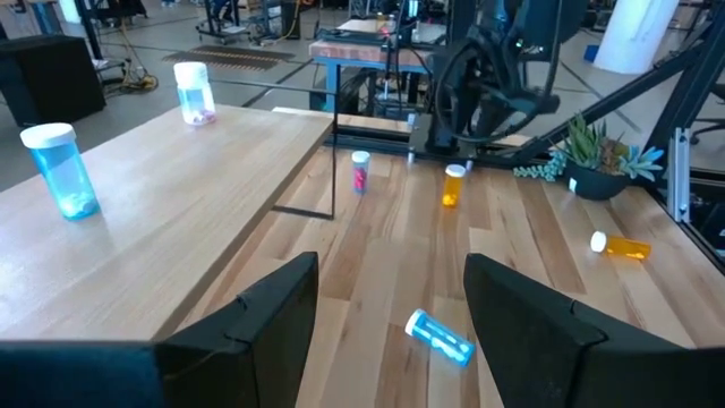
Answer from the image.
Looking at this frame, should the TCP go left to align with the white cap at pixel (43, 136)? True or false?
Answer: True
Looking at this frame, should the TCP go left to align with the light blue bottle at pixel (424, 328)? True or false?
Answer: False
how far forward must the claw go to be level with the white cap at pixel (43, 136)
Reply in plain English.
Answer: Approx. 130 millimeters.
What is the distance between the camera and the light blue bottle at pixel (424, 328)? Reply in plain English.
Answer: The light blue bottle at pixel (424, 328) sits about 351 millimeters away.
